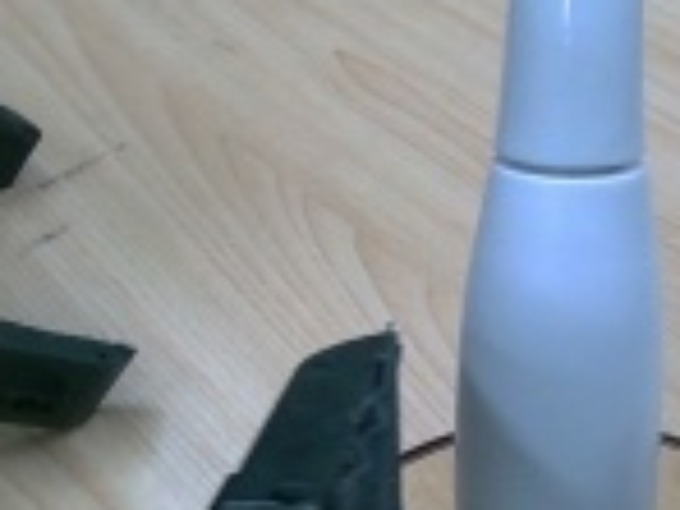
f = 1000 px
what's the gap in depth from the surface at 71,342 to the surface at 241,245 57 mm
Quick check: how far is the surface at 20,351 from the surface at 232,232? 87 mm
closest to cam between the surface at 232,232 and the surface at 20,351? The surface at 20,351
What is the direct line distance between the surface at 613,34 and the surface at 213,163? 251 mm
Does the surface at 57,2 appear deeper in the image than the surface at 613,34? Return a boolean. True
What's the camera depth reading for the surface at 213,163? 327 mm
Find the distance between the surface at 71,342 and the surface at 57,2. 192 mm
